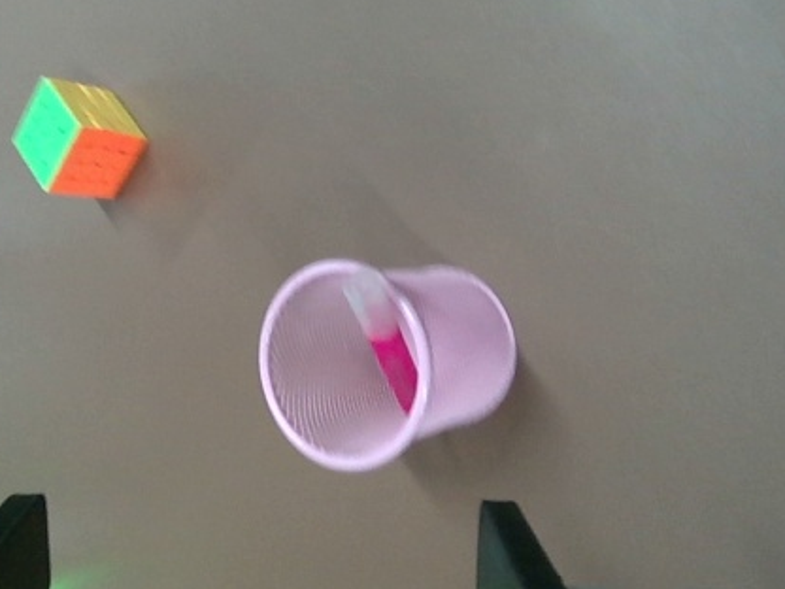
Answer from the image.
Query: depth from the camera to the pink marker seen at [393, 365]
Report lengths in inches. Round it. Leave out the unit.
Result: 13
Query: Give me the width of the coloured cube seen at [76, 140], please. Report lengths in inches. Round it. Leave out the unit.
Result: 3
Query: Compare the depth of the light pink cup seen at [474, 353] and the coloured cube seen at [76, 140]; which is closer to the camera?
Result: light pink cup
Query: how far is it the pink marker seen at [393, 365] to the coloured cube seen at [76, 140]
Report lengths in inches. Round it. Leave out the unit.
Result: 11
